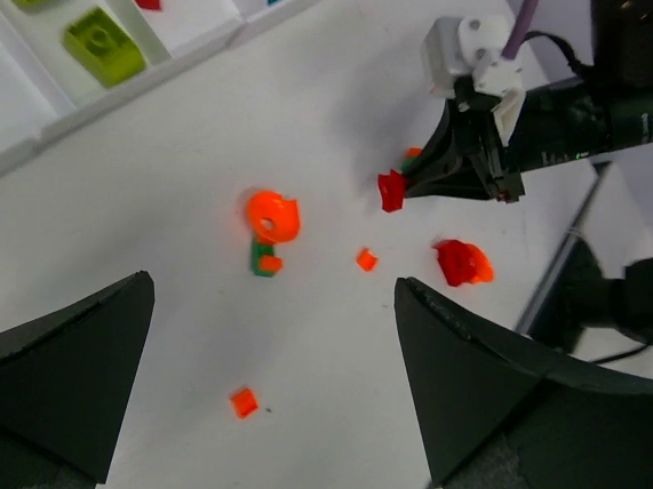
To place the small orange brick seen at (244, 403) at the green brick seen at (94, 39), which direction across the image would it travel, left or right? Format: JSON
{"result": "left"}

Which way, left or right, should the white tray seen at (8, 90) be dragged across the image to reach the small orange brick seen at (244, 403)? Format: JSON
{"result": "right"}

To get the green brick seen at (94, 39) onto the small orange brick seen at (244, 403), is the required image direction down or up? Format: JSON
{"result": "down"}

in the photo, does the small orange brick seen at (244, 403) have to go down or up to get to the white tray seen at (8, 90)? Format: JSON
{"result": "up"}

